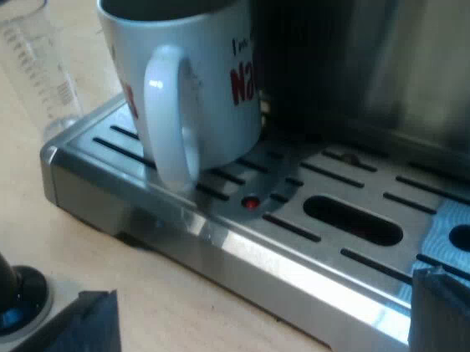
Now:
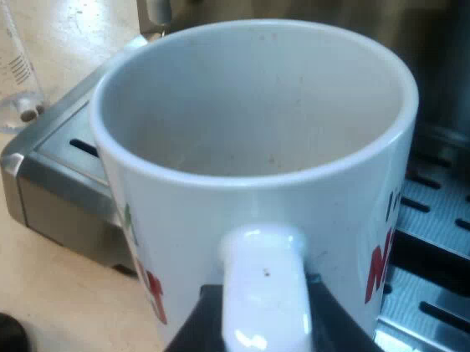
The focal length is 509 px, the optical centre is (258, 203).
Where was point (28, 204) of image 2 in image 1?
[59, 186]
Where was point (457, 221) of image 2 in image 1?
[384, 195]
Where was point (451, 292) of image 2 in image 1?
[366, 244]
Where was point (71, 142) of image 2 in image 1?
[94, 139]
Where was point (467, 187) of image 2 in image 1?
[397, 173]
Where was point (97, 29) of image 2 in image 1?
hidden
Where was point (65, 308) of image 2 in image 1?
[80, 268]
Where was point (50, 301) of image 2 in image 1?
[69, 263]
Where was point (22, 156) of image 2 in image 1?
[56, 148]
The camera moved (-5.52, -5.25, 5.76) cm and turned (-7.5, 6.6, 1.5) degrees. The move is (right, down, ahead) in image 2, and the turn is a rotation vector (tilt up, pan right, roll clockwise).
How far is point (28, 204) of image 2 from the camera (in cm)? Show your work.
Match in image 1: (59, 186)
Lens distortion: small
Corrected for the turn = (59, 186) rotated by (7.5, -6.6, -1.5) degrees = (-17, 122)
Disparity in y = 122 - 204 = -82 px
Pixels from centre = 122 - 203 = -81 px
Depth = (focal length * move down - pixels from centre * move ahead) / disparity = (509 * (-5.25) - (-81) * 5.76) / (-82) = (-2672.25 - (-466.56)) / (-82) = -2205.69 / (-82) = 26.9 cm
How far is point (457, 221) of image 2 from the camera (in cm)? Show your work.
Match in image 1: (384, 195)
Lens distortion: small
Corrected for the turn = (384, 195) rotated by (7.5, -6.6, -1.5) degrees = (323, 126)
Disparity in x = 323 - 457 = -134 px
Pixels from centre = 323 - 258 = 65 px
Depth = (focal length * move right - pixels from centre * move ahead) / disparity = (509 * (-5.52) - 65 * 5.76) / (-134) = (-2809.68 - 374.4) / (-134) = -3184.08 / (-134) = 23.8 cm
